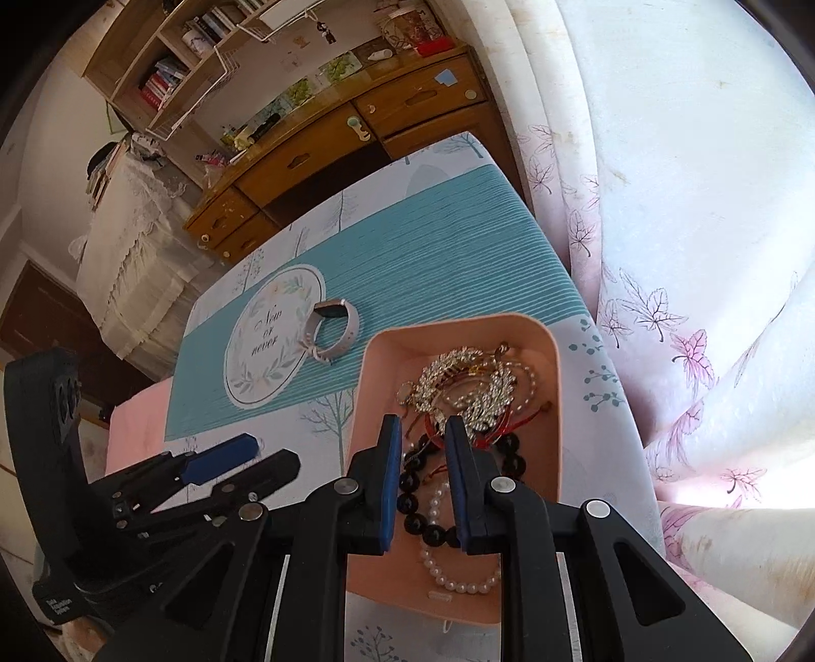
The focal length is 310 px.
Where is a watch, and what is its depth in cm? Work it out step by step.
Pixel: (329, 309)
Opposite edges: (316, 359), (346, 299)
Size in pixels = sqrt((346 - 316)^2 + (359 - 299)^2) = 67 px
True size: about 6.3 cm
Depth = focal length * true size / size in pixels = 310 * 6.3 / 67 = 29.1 cm
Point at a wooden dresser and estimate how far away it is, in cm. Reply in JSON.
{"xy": [397, 106], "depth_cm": 66.2}
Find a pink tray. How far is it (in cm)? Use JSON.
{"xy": [395, 578], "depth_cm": 17.0}
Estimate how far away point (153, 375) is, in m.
1.766
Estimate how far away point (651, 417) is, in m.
0.409
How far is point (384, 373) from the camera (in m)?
0.227
